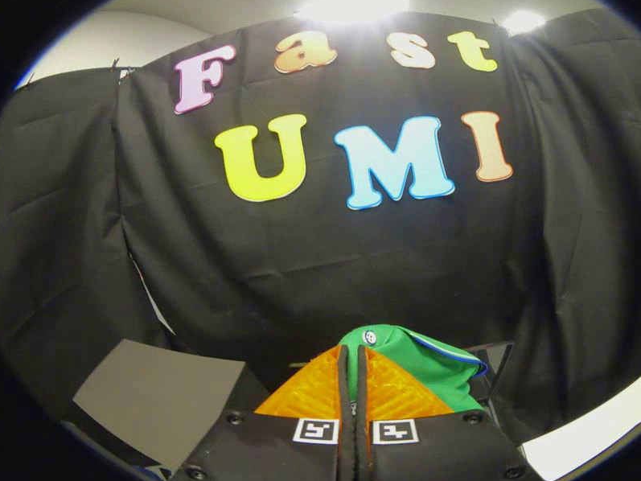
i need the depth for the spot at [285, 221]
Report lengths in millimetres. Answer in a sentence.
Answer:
In this image, the depth of the spot at [285, 221] is roughly 887 millimetres.
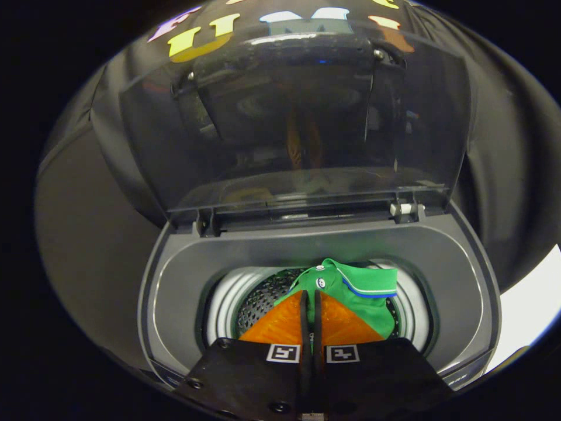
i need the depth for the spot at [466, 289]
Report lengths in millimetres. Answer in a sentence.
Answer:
In this image, the depth of the spot at [466, 289] is roughly 95 millimetres.
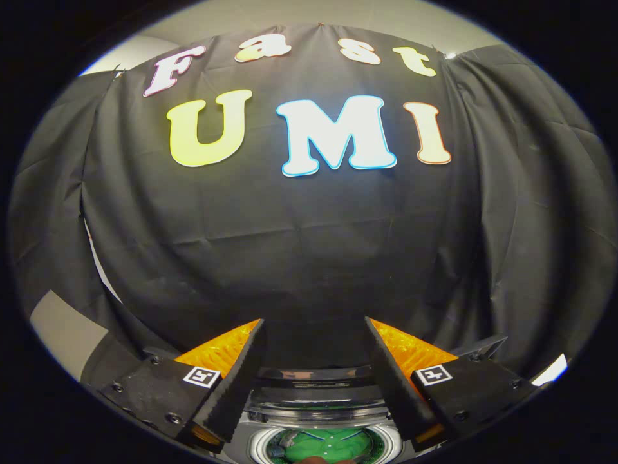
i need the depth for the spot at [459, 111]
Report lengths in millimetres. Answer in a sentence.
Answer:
In this image, the depth of the spot at [459, 111] is roughly 569 millimetres.
